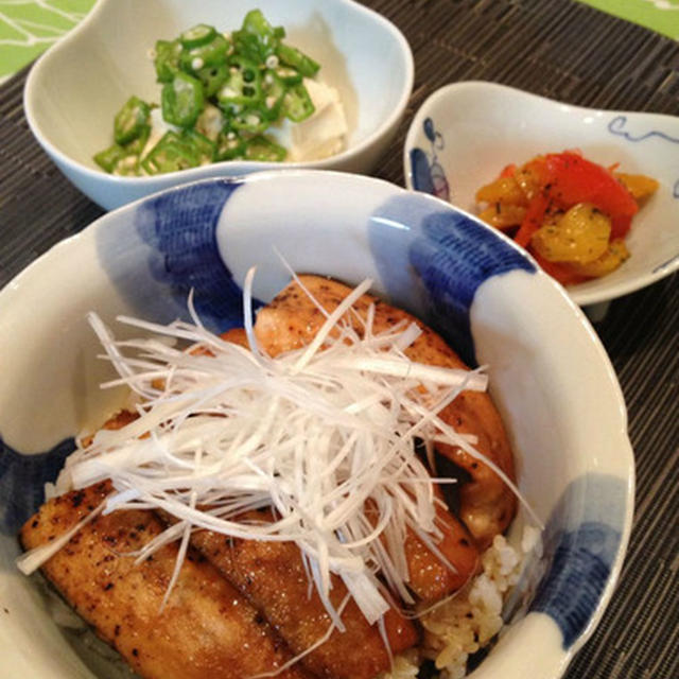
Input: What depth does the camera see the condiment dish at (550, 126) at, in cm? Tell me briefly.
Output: Somewhere near 36 cm.
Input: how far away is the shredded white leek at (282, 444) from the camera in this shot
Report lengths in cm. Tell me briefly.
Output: That's 23 cm.
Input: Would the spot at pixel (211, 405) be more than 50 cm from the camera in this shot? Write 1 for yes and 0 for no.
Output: 0
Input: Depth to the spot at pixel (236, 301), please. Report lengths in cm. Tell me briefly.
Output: I'd estimate 27 cm.
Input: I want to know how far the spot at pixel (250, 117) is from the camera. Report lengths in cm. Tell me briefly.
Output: The camera is 35 cm from the spot at pixel (250, 117).
